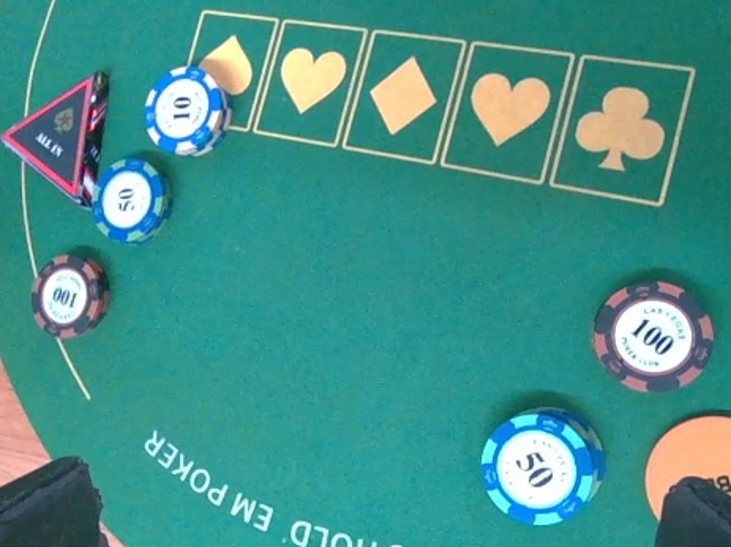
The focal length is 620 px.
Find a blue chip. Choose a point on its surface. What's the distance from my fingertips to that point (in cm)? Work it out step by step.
Where the fingertips would meet: at (383, 504), depth: about 9.5 cm
Blue chip: at (539, 468), depth: about 22.5 cm
Ahead = object depth - fingertip depth = 22.5 - 9.5 = 13.0 cm
Right of the fingertips: about 5.8 cm
Down from the fingertips: about 3.3 cm
Straight-line distance = sqrt(ahead^2 + right^2 + down^2) = sqrt(13.0^2 + 5.8^2 + 3.3^2) = 14.6 cm
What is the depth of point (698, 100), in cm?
23.5
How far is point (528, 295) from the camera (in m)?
0.246
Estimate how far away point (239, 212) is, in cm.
28.5
